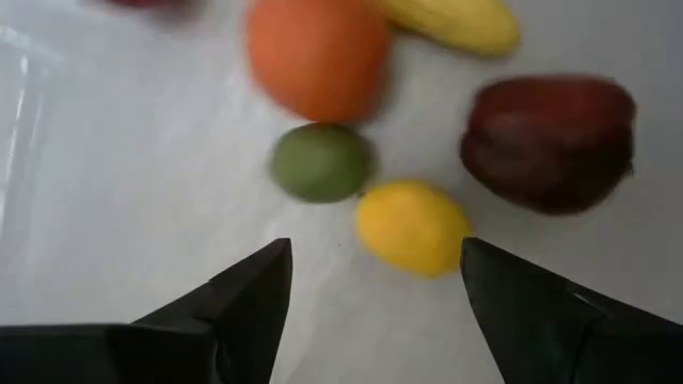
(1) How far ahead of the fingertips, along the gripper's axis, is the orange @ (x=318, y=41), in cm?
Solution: That'd be 6.3 centimeters.
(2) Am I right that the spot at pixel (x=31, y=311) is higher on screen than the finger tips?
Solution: Nope.
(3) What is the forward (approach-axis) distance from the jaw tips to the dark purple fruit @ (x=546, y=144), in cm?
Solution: 4.3 centimeters ahead.
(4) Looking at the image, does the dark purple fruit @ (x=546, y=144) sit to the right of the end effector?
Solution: Yep
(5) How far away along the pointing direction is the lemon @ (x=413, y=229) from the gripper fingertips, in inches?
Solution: Something like 2.2 inches.
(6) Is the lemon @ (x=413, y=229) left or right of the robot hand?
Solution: From what I can see, right.
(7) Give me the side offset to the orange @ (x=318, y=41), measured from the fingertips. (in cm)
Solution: My estimate is 2.2 centimeters left.
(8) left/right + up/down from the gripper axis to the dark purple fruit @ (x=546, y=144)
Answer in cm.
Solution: It's 7.2 centimeters right and 2.7 centimeters up in the gripper's frame.
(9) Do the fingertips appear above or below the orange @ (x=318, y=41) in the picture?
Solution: The fingertips appear below the orange @ (x=318, y=41) in the picture.
